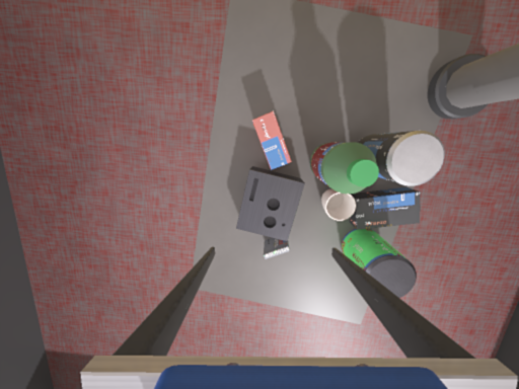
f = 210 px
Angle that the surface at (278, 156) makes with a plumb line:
90°
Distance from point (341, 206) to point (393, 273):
13 centimetres
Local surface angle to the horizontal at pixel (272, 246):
89°
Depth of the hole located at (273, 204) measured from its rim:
2 centimetres
